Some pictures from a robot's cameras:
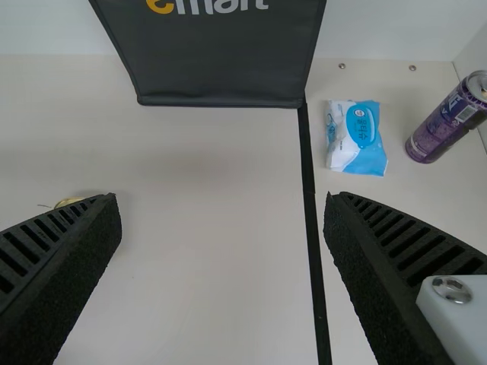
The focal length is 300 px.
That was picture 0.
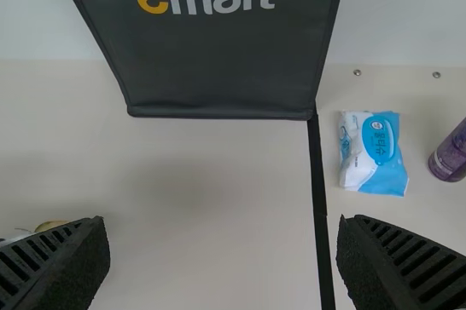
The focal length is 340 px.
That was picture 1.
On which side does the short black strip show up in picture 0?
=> right
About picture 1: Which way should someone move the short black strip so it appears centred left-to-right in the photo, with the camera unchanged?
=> left
